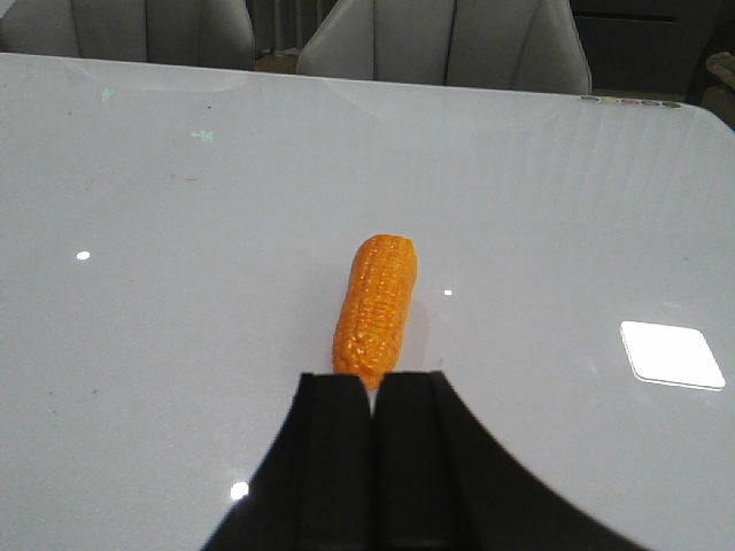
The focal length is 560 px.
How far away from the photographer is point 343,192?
549 mm

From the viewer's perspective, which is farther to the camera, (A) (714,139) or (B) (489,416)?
(A) (714,139)

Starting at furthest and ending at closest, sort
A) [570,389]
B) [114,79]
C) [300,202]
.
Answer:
[114,79] > [300,202] > [570,389]

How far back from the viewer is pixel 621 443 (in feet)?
1.008

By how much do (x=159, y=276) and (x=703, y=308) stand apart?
0.398m

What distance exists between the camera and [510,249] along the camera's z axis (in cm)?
47.1

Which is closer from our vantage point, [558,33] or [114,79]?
[114,79]

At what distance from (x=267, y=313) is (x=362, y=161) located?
0.910ft

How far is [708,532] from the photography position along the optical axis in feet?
0.873

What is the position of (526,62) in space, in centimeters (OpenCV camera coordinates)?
(26.6, -32.7, 93.0)

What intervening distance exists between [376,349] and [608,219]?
0.316m

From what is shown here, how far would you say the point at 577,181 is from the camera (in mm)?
588

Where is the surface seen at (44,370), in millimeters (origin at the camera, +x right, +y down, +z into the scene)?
(-187, 63, 334)

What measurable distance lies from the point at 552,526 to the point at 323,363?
0.935ft

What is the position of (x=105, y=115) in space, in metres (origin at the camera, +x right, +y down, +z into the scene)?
(-0.318, -0.180, 0.700)

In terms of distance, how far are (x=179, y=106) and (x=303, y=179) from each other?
273 mm

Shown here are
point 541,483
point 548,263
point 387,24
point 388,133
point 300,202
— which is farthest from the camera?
point 387,24

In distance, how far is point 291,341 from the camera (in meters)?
0.365

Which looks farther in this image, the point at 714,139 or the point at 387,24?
the point at 387,24

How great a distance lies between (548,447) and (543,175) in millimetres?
366

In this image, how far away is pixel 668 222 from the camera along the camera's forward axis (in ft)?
1.717

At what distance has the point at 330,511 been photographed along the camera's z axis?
0.247ft

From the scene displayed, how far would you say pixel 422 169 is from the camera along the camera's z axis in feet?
1.971
